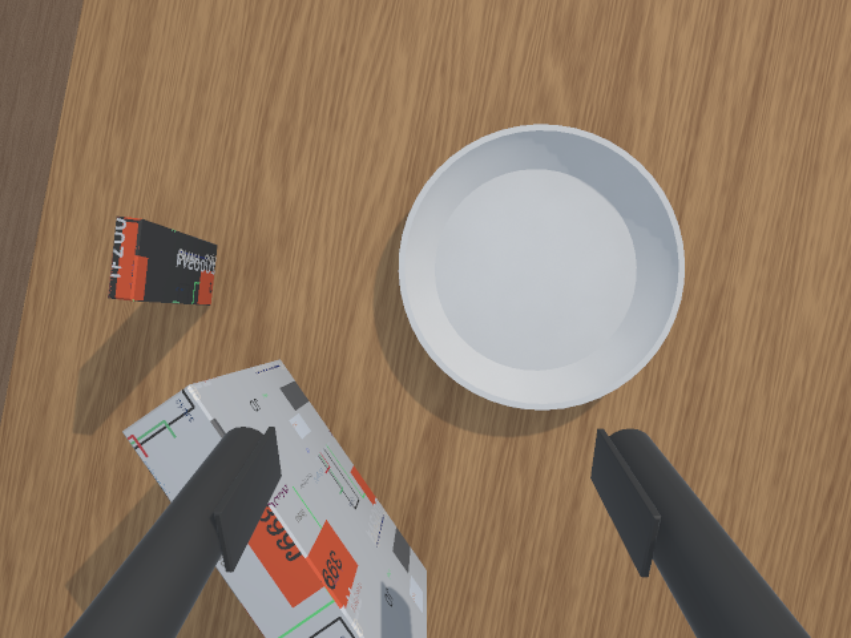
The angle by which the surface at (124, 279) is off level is 0 deg.
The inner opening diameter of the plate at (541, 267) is 0.134 m.
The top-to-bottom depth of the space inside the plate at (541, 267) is 0.012 m.
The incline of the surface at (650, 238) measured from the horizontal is 36 deg.
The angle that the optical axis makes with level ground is 90 deg.
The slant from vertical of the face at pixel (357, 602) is 0 deg.
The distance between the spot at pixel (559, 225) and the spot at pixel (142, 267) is 0.191 m.
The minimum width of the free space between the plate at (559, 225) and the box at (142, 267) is 0.097 m.
